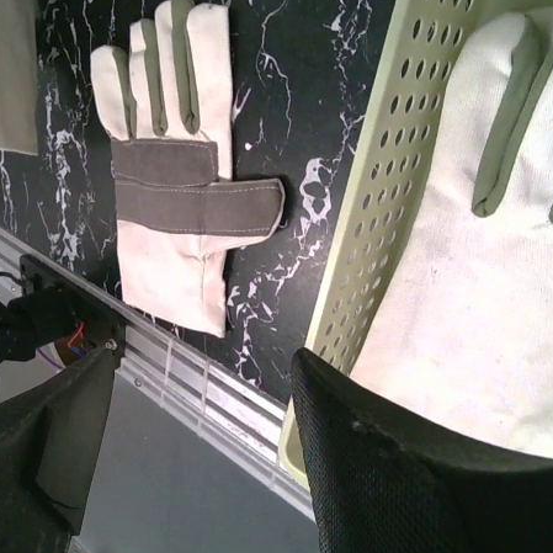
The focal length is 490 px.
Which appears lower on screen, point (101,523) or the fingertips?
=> point (101,523)
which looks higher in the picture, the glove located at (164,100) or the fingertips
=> the glove located at (164,100)
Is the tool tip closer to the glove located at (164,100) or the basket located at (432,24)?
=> the basket
